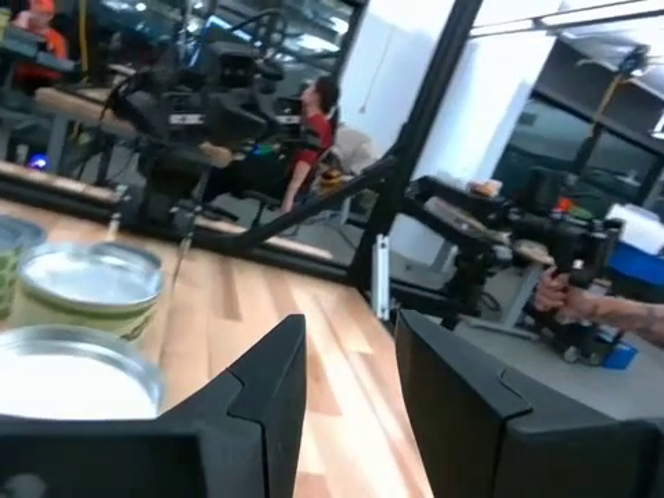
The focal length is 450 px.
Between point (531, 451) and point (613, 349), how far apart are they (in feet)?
13.952

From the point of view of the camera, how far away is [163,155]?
63.8 cm

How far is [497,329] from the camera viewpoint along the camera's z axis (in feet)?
11.970

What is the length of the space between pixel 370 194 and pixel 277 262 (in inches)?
9.30

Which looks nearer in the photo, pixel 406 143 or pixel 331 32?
pixel 406 143

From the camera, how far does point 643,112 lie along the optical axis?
413.0 centimetres

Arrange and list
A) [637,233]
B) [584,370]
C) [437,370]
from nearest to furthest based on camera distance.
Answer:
[437,370]
[637,233]
[584,370]

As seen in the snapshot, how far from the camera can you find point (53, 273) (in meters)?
0.205

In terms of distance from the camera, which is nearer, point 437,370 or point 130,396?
point 437,370

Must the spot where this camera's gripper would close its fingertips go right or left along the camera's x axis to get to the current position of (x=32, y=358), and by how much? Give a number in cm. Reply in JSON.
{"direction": "left", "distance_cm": 10.5}

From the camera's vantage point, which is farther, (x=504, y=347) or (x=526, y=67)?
(x=526, y=67)

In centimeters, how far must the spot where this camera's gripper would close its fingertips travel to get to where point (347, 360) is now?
44.5

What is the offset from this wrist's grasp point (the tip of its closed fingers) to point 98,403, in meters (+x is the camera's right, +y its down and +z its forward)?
(-0.078, 0.029, 0.028)

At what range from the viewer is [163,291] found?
0.525 meters

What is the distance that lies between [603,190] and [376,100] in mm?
2309

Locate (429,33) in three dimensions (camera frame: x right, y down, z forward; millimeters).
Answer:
(795, -1768, 3729)

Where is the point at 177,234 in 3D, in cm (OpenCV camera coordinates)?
(-23.6, -2.2, 67.1)

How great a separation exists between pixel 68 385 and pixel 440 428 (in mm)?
122

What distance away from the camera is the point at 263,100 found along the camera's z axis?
0.538 meters

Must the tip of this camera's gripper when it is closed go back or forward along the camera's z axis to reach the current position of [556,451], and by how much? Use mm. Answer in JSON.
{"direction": "back", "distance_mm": 61}

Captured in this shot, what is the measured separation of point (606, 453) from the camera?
4.2 cm

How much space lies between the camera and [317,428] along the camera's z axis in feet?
1.304

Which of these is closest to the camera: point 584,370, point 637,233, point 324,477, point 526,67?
point 324,477

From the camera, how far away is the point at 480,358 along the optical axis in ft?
0.262

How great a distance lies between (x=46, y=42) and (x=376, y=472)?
9.328ft

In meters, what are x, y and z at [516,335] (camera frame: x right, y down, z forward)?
(1.480, 0.697, 3.671)

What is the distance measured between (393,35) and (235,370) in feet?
13.436
